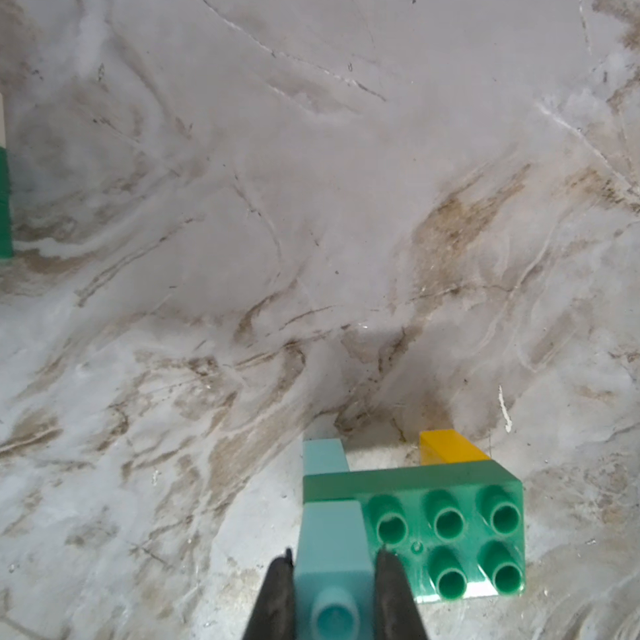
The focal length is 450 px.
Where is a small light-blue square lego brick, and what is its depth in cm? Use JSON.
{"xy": [333, 555], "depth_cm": 8.5}
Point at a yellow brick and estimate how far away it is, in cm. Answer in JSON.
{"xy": [443, 446], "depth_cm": 16.5}
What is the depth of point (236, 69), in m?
0.173
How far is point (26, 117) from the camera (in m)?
0.168
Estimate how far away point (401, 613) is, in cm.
6.9
